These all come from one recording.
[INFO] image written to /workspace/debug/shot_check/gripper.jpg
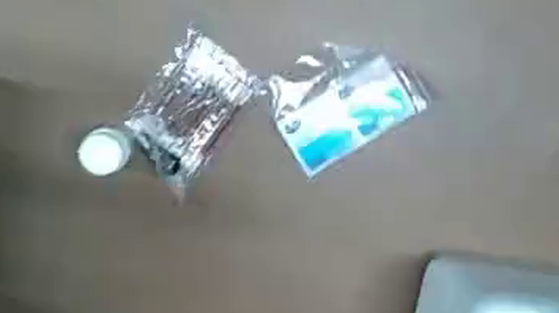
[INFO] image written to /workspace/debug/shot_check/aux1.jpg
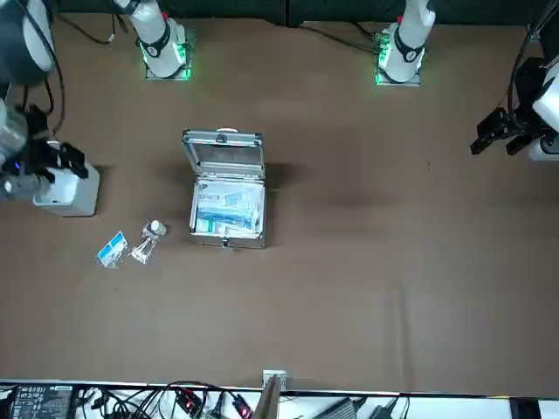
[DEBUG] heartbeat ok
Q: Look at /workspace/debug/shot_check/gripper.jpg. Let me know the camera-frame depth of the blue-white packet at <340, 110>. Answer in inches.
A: 19.3 inches
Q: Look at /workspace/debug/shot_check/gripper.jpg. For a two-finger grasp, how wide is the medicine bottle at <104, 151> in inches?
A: 1.6 inches
